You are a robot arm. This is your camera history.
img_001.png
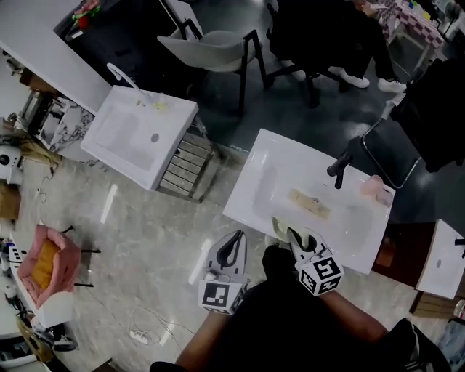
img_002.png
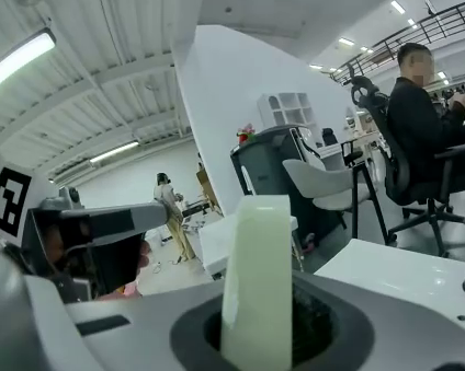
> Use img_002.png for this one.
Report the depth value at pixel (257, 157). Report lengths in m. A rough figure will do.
That's 1.3 m.
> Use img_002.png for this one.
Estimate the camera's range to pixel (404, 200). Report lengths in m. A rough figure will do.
That's 0.6 m.
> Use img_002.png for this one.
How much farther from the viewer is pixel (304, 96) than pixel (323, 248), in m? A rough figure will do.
Pixel (304, 96) is 1.5 m farther back.
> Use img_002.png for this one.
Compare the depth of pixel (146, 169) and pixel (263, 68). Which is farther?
Pixel (146, 169) is further away.
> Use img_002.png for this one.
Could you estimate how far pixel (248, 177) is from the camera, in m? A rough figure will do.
The depth is 1.0 m.
